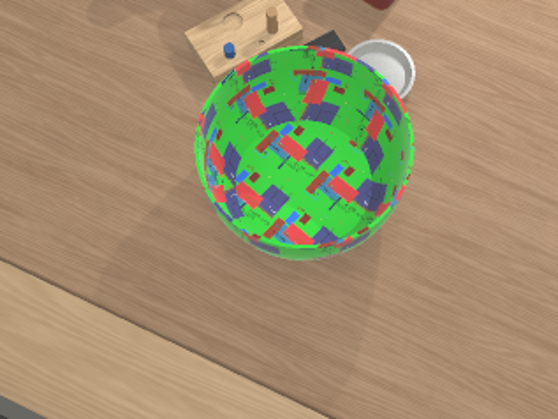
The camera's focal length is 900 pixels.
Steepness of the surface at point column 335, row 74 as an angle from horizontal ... 82°
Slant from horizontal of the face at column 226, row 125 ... 72°
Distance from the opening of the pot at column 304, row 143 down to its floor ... 0.11 m
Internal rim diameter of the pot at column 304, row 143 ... 0.22 m
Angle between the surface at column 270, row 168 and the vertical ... 90°
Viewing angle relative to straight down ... 20°
